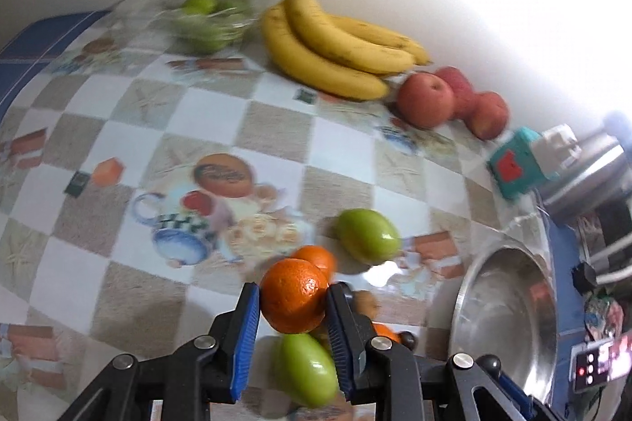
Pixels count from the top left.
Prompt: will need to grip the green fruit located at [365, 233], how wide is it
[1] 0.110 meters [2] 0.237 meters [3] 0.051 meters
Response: 3

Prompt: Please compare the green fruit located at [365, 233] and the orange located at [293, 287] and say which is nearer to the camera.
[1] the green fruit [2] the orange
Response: 2

